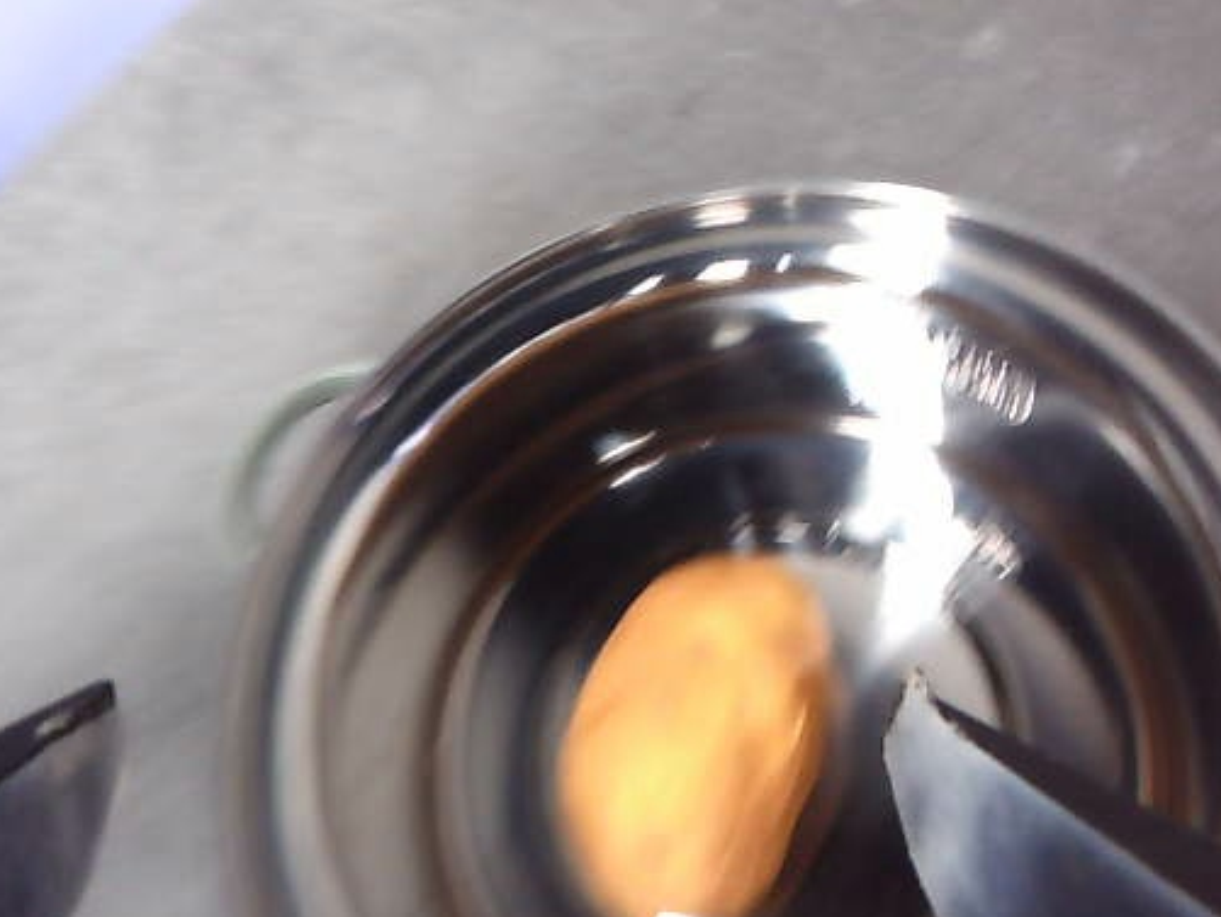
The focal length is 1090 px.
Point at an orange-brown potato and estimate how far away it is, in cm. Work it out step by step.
Location: (694, 747)
Endpoints: (576, 701), (808, 791)
Size in pixels = √((808 − 576)² + (791 − 701)²) = 249 px
Physical size ≈ 5.9 cm
Distance = focal length × physical size / size in pixels = 1090 × 5.9 / 249 = 25.8 cm
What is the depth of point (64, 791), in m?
0.113
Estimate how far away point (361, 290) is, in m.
0.498
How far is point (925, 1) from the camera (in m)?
0.458
